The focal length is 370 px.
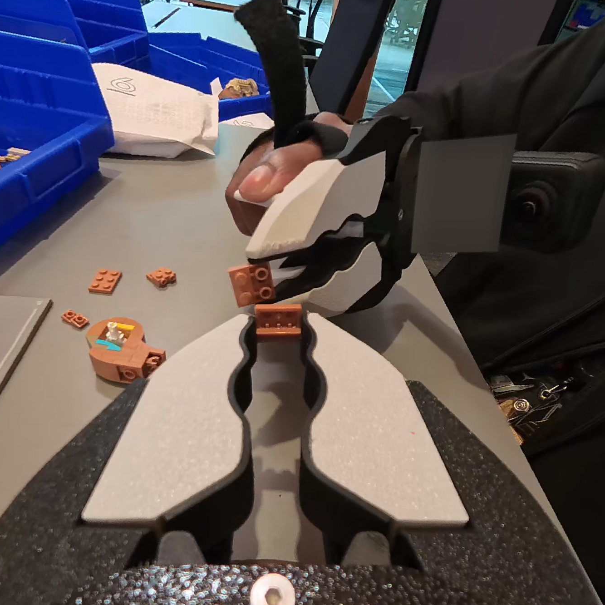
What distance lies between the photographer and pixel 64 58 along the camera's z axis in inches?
13.74

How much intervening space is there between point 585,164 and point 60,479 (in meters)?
0.227

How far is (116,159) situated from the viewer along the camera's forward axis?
42.8cm

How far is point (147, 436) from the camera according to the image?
72 millimetres

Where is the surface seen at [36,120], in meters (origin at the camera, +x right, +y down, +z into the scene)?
(-0.269, -0.179, 0.378)

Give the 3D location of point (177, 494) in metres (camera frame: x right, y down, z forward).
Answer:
(-0.023, 0.035, 0.061)

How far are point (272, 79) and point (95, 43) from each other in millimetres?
685

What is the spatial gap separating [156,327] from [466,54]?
83.8 cm

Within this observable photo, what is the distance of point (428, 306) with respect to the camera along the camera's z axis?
311 millimetres

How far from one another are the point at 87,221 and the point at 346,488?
0.345 meters

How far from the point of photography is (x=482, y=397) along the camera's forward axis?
243 mm

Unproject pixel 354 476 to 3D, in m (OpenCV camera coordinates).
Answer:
(0.010, 0.034, 0.067)

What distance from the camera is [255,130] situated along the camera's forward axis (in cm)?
57.5

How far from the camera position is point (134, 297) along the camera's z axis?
0.855 feet

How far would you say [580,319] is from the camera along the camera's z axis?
25.3cm

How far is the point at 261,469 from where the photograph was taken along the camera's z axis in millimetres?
178
